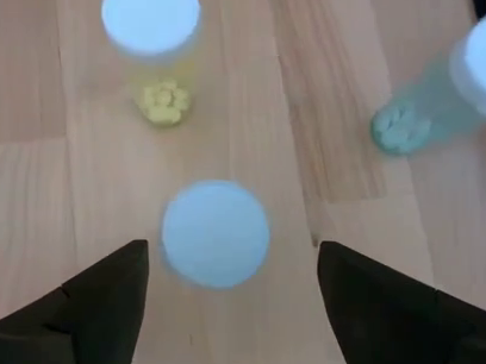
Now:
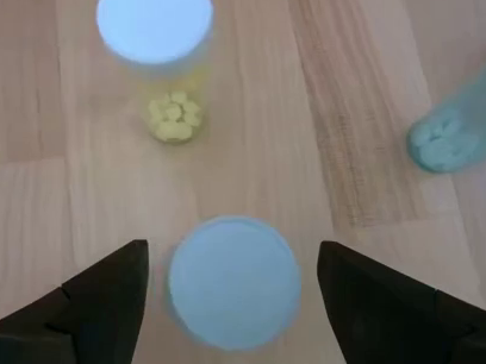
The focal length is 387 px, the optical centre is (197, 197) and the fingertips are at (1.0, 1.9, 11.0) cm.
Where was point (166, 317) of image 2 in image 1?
[164, 274]
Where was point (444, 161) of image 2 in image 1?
[401, 144]
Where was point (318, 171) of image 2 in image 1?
[292, 153]
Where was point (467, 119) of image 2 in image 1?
[419, 108]
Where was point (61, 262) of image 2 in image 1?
[62, 236]
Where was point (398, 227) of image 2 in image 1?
[361, 204]
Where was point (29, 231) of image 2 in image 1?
[33, 206]
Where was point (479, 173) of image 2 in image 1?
[432, 155]
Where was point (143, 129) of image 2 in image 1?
[137, 112]
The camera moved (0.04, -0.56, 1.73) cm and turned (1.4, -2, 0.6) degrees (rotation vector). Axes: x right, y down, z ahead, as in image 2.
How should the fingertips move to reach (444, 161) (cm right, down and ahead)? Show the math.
In image 1: (401, 144)
Lens distortion: small
Without the rotation = (401, 144) rotated by (-1.4, 2, -0.6) degrees = (417, 150)
Disparity in x = 417 - 444 = -27 px
Pixels from centre = 417 - 197 = 220 px
Depth = (focal length * move right - pixels from centre * move ahead) / disparity = (387 * 0.04 - 220 * 1.73) / (-27) = (15.48 - 380.6) / (-27) = -365.12 / (-27) = 13.5 cm
Right of the camera = (x - centre x) * depth / focal length = (444 - 197) * 13.5 / 387 = 8.6 cm
Down from the camera = (y - centre y) * depth / focal length = (161 - 197) * 13.5 / 387 = -1.3 cm
From the fingertips = (right, down, depth) - fingertips = (8.6, -1.3, 13.5) - (1.0, 1.9, 11.0) = (7.6, -3.2, 2.5) cm
Is that point where the fingertips would close? no
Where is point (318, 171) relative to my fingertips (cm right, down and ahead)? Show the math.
In image 1: (292, 153)
Lens distortion: small
Without the rotation = (292, 153) rotated by (-1.4, 2, -0.6) degrees = (306, 161)
Disparity in x = 306 - 318 = -12 px
Pixels from centre = 306 - 197 = 109 px
Depth = (focal length * move right - pixels from centre * move ahead) / disparity = (387 * 0.04 - 109 * 1.73) / (-12) = (15.48 - 188.57) / (-12) = -173.09 / (-12) = 14.4 cm
Right of the camera = (x - centre x) * depth / focal length = (318 - 197) * 14.4 / 387 = 4.5 cm
Down from the camera = (y - centre y) * depth / focal length = (171 - 197) * 14.4 / 387 = -1.0 cm
From the fingertips = (right, down, depth) - fingertips = (4.5, -1.0, 14.4) - (1.0, 1.9, 11.0) = (3.5, -2.9, 3.4) cm
Is that point where the fingertips would close? no
